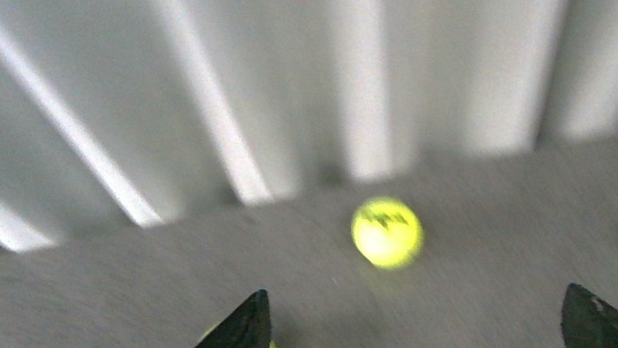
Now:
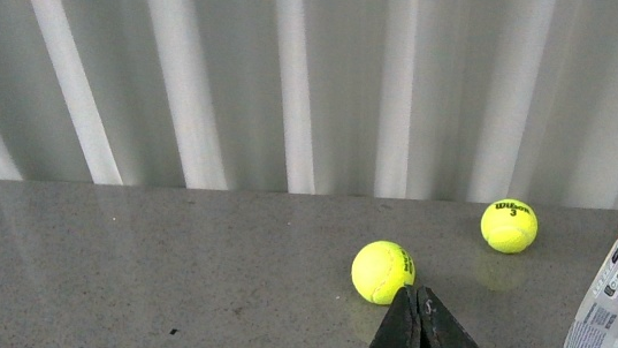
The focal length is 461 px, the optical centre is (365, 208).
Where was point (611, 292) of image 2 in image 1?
out of view
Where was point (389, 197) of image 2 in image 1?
[254, 201]
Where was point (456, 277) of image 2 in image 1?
[334, 317]
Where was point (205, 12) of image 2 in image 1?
out of view
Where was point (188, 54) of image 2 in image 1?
out of view
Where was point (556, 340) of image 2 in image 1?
out of view
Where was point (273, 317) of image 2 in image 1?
out of view
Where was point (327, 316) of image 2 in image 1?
out of view
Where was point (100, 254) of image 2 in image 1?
out of view
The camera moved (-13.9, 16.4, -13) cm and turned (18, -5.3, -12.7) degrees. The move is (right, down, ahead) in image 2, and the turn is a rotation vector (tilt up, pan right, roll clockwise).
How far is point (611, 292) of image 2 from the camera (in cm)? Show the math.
Match in image 1: out of view, so can't triangulate
Estimated depth ~ 28.3 cm
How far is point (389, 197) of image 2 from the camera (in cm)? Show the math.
Match in image 1: (254, 201)
Lens distortion: small
Corrected for the turn = (254, 201) rotated by (-18, 5.3, 12.7) degrees = (283, 327)
Disparity in y = 327 - 197 = 130 px
Pixels from centre = 327 - 208 = 119 px
Depth = (focal length * move down - pixels from centre * move ahead) / disparity = (461 * 16.4 - 119 * (-13)) / 130 = (7560.4 - (-1547)) / 130 = 9107.4 / 130 = 70.1 cm
